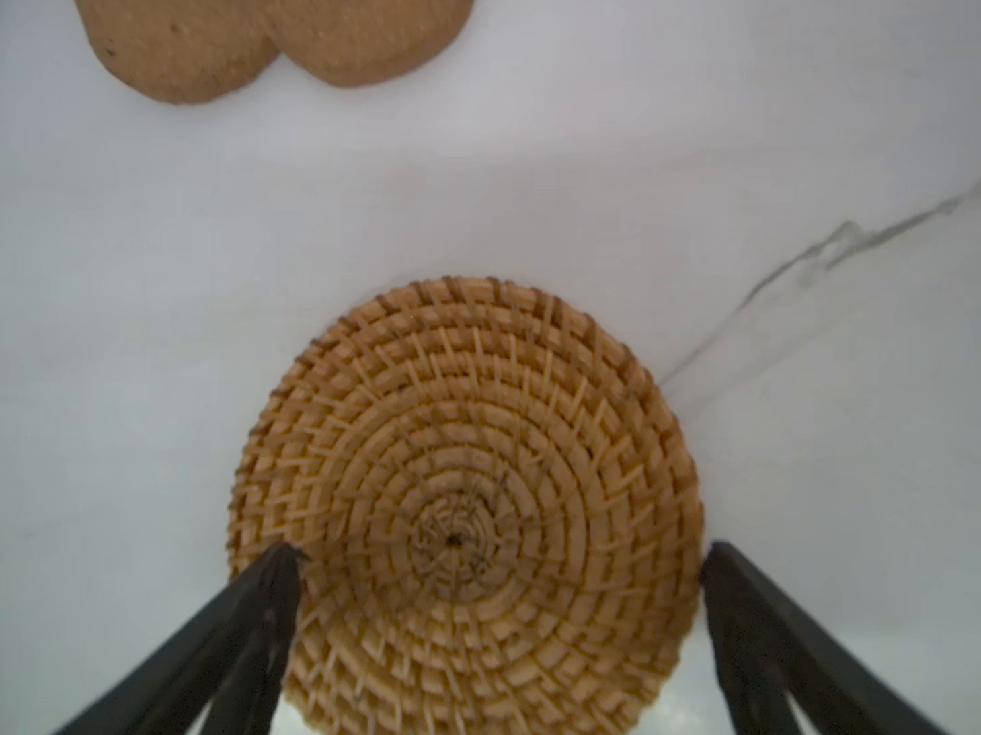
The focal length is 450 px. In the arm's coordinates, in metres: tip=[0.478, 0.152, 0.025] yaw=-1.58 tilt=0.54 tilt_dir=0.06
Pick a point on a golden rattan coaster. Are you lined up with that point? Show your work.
Golden rattan coaster: pixel (468, 488)
Spot straight below the gripper: (500, 575)
Offset right in the image ≈ -0.007 m
Offset up in the image ≈ 0.017 m
Image right, in the arm's axes = (cos(yaw), sin(yaw)) = (cos(-1.58), sin(-1.58)) = (-0.009, -1.000)
Image up, in the arm's axes = (-sin(yaw), cos(yaw)) = (1.000, -0.009)
Move = offset right × image right + offset up × image up = -0.007 × (-0.009, -1.000) + 0.017 × (1.000, -0.009) = (0.017, 0.007) m
New position = tip + move = (0.478, 0.152) + (0.017, 0.007) = (0.495, 0.159) m
Length of the move = √(0.017² + 0.007²) = 0.018 m
Lined up (within 0.02 m)? 0.018 < 0.02, so yes
